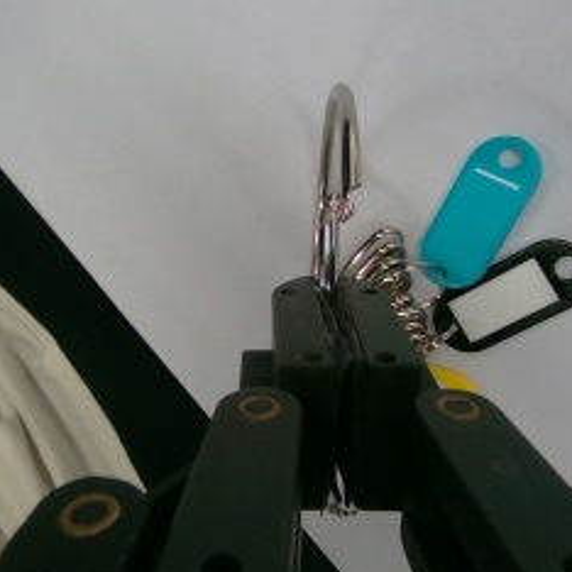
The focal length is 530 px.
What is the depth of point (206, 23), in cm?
18.8
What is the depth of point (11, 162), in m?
0.23
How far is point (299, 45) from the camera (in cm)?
17.7
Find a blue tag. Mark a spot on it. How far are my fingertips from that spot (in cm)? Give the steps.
Where the fingertips would meet: pixel (322, 321), depth: about 11.2 cm
Blue tag: pixel (499, 179), depth: about 15.5 cm
Forward = object depth - fingertip depth = 15.5 - 11.2 = 4.3 cm
Right of the fingertips: about 5.5 cm
Down from the fingertips: about -3.9 cm
Distance = sqrt(forward^2 + right^2 + down^2) = sqrt(4.3^2 + 5.5^2 + (-3.9)^2) = 8.0 cm
